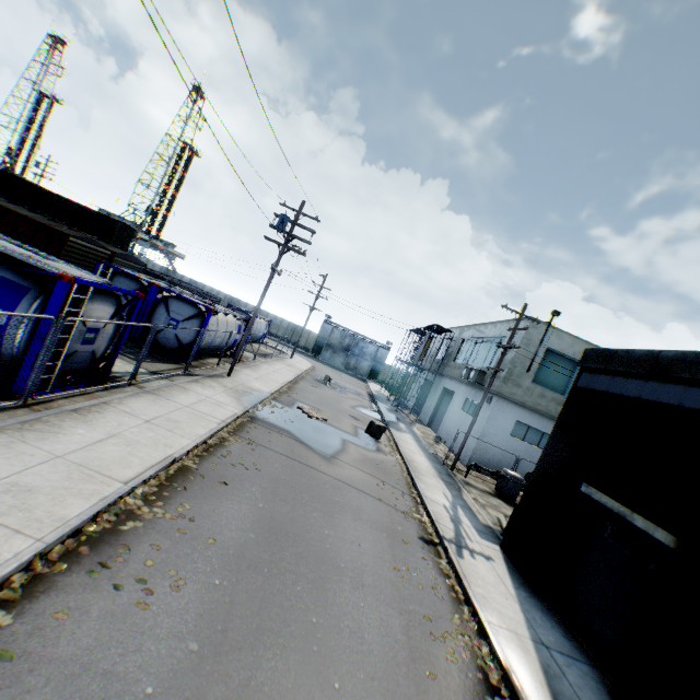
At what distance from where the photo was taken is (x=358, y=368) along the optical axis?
56062 millimetres

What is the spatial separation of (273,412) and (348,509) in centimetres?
721

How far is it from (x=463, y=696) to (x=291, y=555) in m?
3.60

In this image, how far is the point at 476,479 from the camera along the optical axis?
19.7m

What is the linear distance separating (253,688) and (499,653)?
4800 mm

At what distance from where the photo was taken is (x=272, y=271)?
1817 cm

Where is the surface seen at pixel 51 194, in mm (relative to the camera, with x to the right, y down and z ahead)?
(-28208, -14751, 33125)

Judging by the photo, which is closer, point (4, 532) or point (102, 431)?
point (4, 532)

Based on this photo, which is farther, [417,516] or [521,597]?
[417,516]

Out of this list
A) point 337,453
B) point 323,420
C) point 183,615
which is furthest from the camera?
point 323,420

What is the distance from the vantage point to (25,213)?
17781 millimetres

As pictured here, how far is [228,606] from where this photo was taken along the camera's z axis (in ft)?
17.4

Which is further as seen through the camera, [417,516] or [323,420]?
[323,420]

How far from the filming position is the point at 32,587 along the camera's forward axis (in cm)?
437

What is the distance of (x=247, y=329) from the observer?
1823 centimetres

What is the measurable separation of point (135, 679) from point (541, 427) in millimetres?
22507

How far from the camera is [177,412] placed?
36.1ft

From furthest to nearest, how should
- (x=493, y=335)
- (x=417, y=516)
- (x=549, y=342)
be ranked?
(x=493, y=335) → (x=549, y=342) → (x=417, y=516)

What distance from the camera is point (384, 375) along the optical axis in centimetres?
5641

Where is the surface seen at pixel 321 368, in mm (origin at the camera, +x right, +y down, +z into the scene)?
(-3644, 2269, 44000)

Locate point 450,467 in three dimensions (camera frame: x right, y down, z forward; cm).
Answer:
(567, 666, 1981)

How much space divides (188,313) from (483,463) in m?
18.8

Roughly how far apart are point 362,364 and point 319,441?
4119 cm
